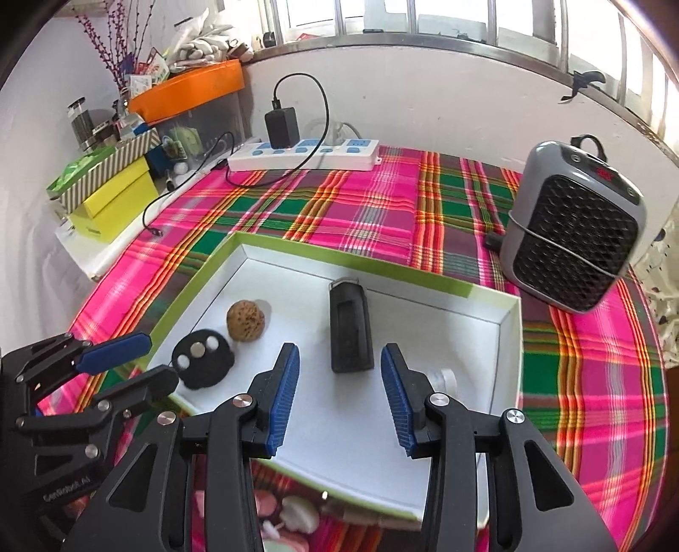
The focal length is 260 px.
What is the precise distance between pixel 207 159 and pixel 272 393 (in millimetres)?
548

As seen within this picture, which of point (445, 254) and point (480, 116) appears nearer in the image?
point (445, 254)

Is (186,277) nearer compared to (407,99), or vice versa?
(186,277)

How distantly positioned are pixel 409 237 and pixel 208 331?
199 mm

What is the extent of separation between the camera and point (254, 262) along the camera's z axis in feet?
0.792

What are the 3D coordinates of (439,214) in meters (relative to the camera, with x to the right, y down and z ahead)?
(0.114, -0.079, 0.270)

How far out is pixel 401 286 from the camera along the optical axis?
18.9cm

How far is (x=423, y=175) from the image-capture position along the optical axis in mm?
334

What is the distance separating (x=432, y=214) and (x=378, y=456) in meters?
0.242

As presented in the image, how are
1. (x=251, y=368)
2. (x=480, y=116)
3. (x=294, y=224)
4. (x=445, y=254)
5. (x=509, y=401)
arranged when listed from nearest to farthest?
(x=509, y=401) < (x=251, y=368) < (x=445, y=254) < (x=294, y=224) < (x=480, y=116)

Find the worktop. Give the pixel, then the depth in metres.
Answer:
(382, 204), 0.291 metres

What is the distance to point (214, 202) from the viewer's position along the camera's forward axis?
0.336 meters

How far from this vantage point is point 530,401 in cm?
13.4

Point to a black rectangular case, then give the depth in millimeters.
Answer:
(349, 331), 163 millimeters

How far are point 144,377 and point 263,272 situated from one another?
0.147 metres

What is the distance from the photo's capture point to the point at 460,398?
0.145 m

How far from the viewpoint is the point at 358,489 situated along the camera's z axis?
0.382 ft

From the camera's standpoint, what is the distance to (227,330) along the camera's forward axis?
0.637 ft

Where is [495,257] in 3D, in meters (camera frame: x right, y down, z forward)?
(0.155, -0.027, 0.223)
